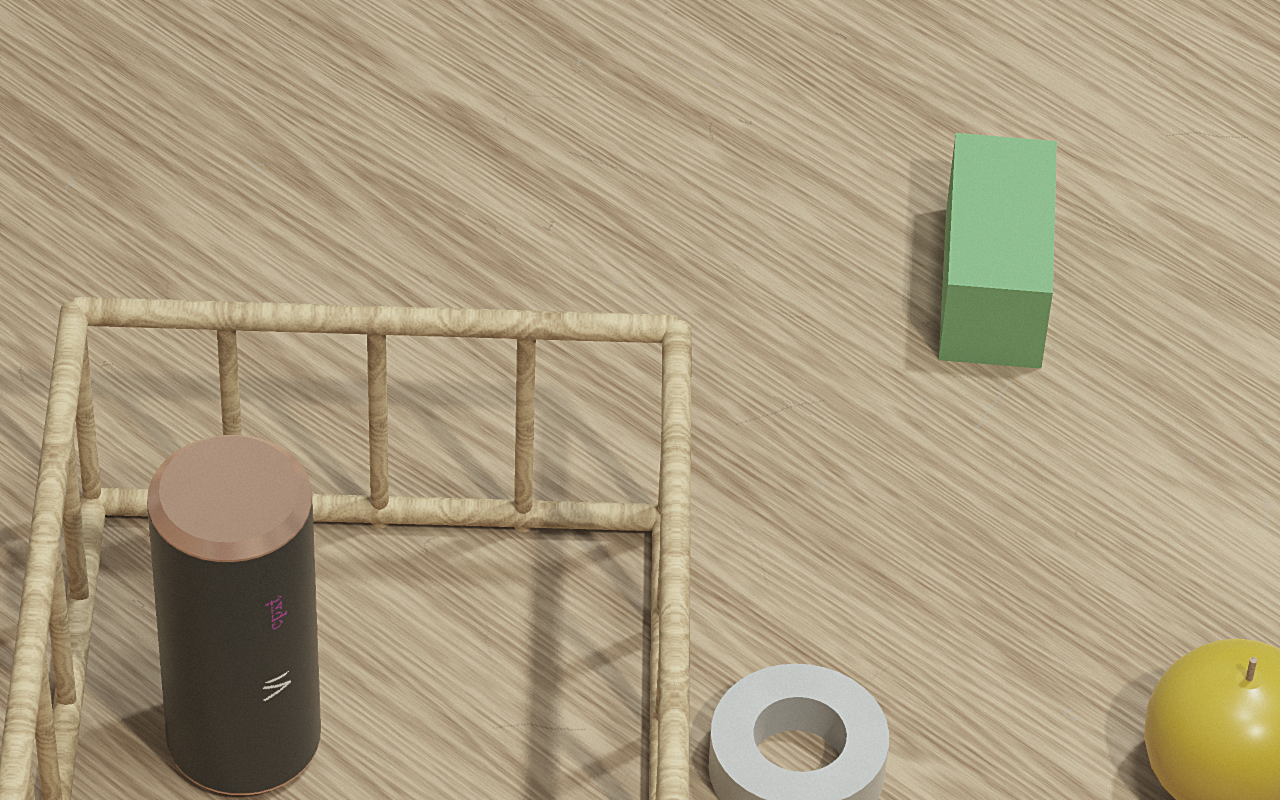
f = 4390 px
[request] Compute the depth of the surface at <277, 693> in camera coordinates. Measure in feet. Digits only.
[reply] 4.8
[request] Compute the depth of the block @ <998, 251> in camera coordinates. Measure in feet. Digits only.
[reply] 5.3
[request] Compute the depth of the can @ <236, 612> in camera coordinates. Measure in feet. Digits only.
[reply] 4.7
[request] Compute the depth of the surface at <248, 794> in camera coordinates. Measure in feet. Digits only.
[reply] 4.9
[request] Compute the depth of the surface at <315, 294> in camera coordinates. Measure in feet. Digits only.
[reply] 5.4
